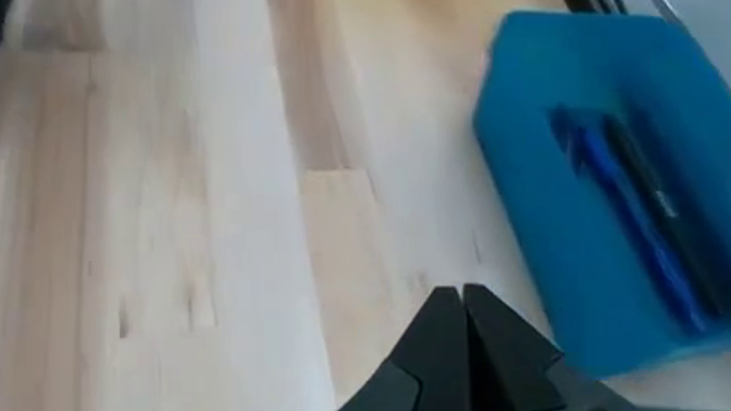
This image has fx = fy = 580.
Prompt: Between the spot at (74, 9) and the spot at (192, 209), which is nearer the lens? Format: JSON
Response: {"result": "spot at (192, 209)"}

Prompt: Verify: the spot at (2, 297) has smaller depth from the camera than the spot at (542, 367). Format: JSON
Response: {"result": false}

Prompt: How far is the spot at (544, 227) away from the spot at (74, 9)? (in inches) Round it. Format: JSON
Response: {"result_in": 11}

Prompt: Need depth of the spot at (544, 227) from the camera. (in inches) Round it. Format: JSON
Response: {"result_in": 11}

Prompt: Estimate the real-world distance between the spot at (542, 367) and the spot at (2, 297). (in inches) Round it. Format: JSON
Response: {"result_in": 9}

